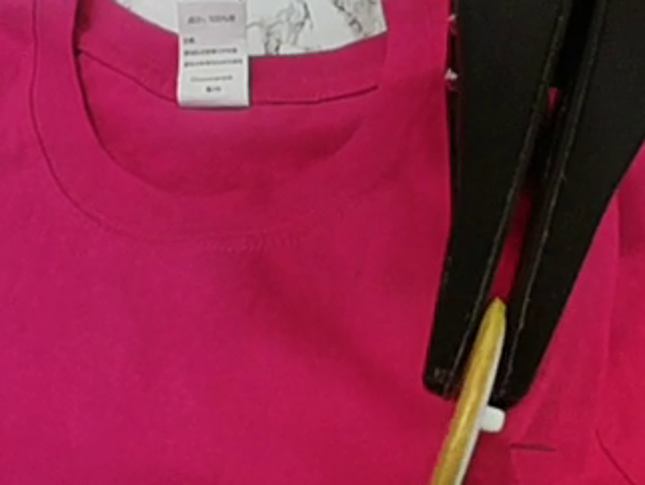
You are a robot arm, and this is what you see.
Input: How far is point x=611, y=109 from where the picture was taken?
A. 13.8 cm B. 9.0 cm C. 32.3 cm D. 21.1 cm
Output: B
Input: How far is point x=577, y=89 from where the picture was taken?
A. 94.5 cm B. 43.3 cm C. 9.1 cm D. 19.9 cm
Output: C
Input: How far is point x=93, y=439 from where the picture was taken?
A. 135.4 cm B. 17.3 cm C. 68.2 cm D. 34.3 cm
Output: B
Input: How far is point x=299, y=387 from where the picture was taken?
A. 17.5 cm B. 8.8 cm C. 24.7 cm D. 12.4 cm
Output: A
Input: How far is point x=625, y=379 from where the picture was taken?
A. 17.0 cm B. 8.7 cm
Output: A
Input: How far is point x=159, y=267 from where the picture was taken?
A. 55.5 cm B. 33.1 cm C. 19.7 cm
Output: C
